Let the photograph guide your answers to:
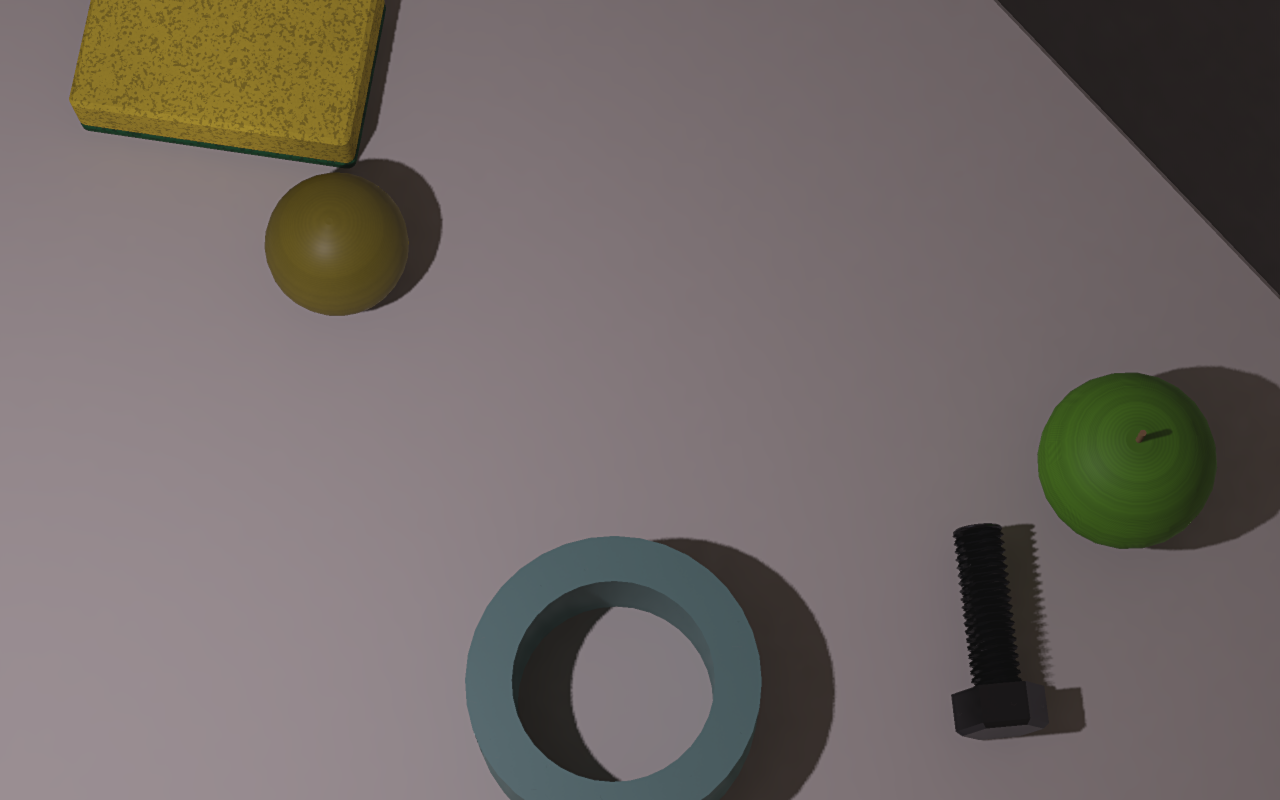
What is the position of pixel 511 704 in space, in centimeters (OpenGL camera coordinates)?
(-4.8, -11.4, -113.5)

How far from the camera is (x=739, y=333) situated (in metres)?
1.223

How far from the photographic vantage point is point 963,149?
124.3 cm

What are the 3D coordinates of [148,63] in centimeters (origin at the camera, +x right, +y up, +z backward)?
(-19.8, 13.5, -122.4)

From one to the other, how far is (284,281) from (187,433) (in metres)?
0.077

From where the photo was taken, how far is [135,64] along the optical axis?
4.016 feet

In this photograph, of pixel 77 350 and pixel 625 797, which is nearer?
pixel 625 797

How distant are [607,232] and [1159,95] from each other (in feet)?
2.971

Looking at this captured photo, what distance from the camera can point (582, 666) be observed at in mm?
1188

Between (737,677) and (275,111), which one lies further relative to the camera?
(275,111)

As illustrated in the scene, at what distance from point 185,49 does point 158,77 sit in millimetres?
16

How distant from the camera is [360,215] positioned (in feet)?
3.874

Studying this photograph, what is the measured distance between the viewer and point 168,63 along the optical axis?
122.4 cm

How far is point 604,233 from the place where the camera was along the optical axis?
4.052 ft

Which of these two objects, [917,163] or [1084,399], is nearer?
[1084,399]

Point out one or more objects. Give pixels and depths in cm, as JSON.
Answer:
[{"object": "ball", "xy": [336, 244], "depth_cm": 117.7}]

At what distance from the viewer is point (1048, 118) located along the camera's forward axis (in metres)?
1.247

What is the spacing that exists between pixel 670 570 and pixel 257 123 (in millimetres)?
250
